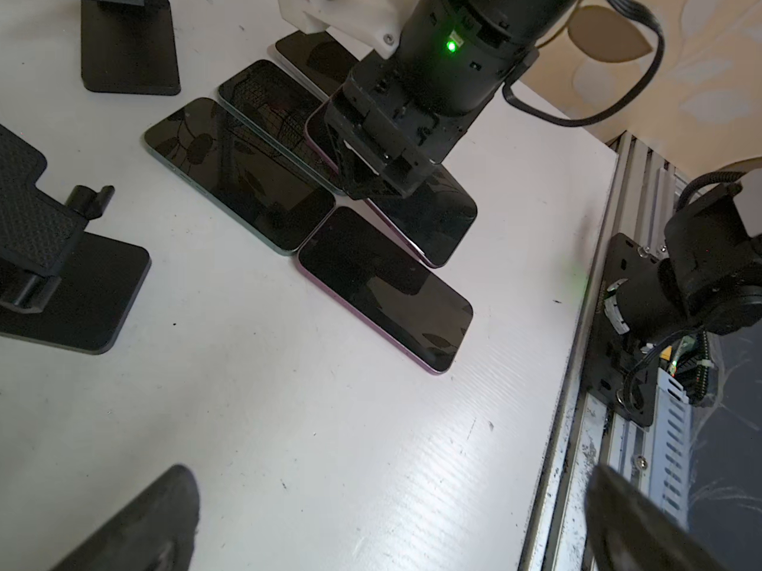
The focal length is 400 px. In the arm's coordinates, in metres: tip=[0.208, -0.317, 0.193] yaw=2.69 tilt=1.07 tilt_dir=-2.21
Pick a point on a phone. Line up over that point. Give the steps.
Phone: at (349, 257)
Where the gripper would land: (292, 521)
Offset right in the picture ≈ 0.023 m
Offset up in the picture ≈ 0.171 m
Picture right, in the arm's axes = (cos(yaw), sin(yaw)) = (cos(2.69), sin(2.69)) = (-0.900, 0.436)
Picture up, in the arm's axes = (-sin(yaw), cos(yaw)) = (-0.436, -0.900)
Move = offset right × picture right + offset up × picture up = 0.023 × (-0.900, 0.436) + 0.171 × (-0.436, -0.900) = (-0.095, -0.144) m
New position = tip + move = (0.208, -0.317) + (-0.095, -0.144) = (0.113, -0.461) m
Length of the move = √((-0.095)² + (-0.144)²) = 0.173 m
Lined up before the move (within 0.02 m)? 0.173 ≥ 0.02, so no
